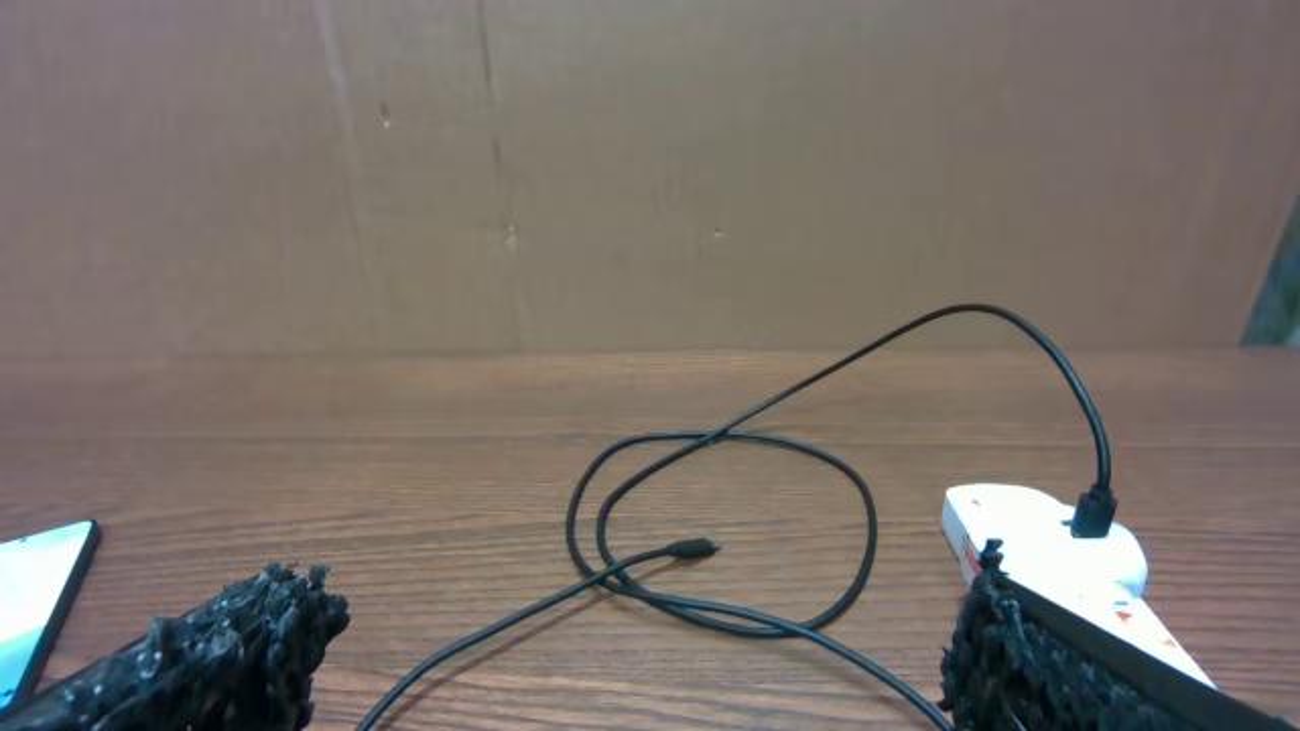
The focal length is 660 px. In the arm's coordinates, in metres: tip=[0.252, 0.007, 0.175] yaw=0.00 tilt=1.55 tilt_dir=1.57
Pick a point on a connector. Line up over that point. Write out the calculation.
Connector: at (1093, 514)
Going straight down, the gripper lands: below the picture
Error right in the picture ≈ 0.188 m
Error up in the picture ≈ 0.158 m
Picture right, in the arm's axes = (cos(yaw), sin(yaw)) = (cos(0.00), sin(0.00)) = (1.000, 0.000)
Picture up, in the arm's axes = (-sin(yaw), cos(yaw)) = (0.000, 1.000)
Move = error right × picture right + error up × picture up = 0.188 × (1.000, 0.000) + 0.158 × (0.000, 1.000) = (0.188, 0.158) m
Target = tip + move = (0.252, 0.007) + (0.188, 0.158) = (0.440, 0.165) m
Distance to move = √(0.188² + 0.158²) = 0.246 m
Lined up already (within 0.02 m)? 0.246 ≥ 0.02, so no
